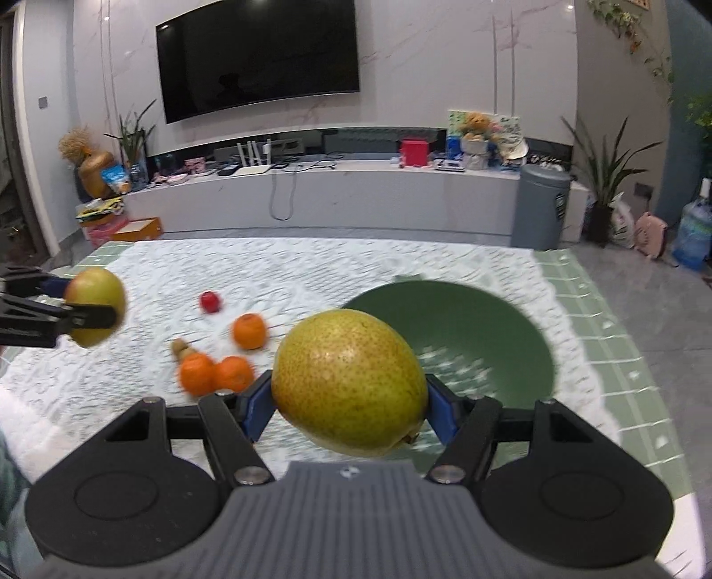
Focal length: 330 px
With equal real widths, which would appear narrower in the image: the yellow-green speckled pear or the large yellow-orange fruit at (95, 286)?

the large yellow-orange fruit

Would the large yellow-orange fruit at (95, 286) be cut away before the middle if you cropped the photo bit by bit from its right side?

no

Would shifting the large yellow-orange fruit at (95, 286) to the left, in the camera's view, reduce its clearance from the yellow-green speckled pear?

no

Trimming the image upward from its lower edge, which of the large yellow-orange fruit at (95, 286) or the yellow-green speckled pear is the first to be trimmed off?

the yellow-green speckled pear

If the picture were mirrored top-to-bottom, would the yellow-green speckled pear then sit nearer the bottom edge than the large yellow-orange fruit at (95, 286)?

no

